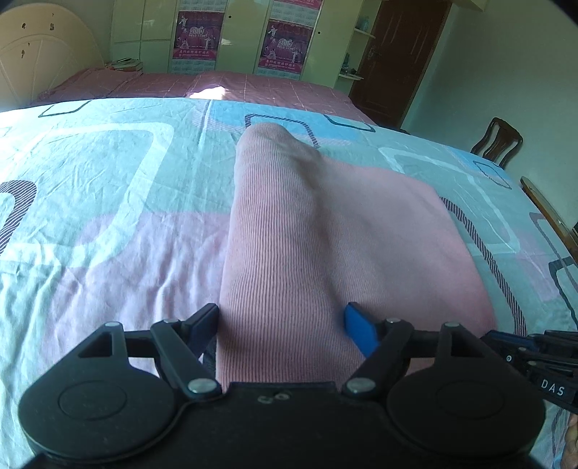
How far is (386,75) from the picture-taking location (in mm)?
2469

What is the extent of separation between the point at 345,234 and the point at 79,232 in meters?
0.218

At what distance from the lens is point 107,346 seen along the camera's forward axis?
0.077 metres

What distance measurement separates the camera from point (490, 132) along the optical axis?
171.4cm

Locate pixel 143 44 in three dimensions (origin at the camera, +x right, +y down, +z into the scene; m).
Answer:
(-1.185, -1.706, 1.562)

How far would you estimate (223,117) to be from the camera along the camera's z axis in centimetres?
37.2

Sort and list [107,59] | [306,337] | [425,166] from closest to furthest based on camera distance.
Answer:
[306,337] < [425,166] < [107,59]

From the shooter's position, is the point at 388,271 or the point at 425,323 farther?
the point at 388,271

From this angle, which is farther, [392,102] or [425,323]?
[392,102]

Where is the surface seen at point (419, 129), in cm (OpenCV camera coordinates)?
(166.0, -143.4, 279.2)

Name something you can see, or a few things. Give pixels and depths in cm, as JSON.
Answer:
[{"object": "dark door", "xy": [404, 61], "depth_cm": 233.0}, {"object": "wooden chair", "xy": [498, 141], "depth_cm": 164.2}, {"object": "bed", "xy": [108, 201], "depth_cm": 20.9}, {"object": "pink ribbed garment", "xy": [325, 231], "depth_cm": 18.8}]

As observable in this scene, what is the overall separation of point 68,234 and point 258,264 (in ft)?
0.559

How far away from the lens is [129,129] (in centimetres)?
30.2

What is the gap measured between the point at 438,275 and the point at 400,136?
421 mm

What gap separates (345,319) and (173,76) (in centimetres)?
184.4

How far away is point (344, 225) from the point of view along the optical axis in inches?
7.99

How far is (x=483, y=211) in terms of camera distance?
0.375 metres

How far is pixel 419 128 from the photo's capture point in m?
2.779
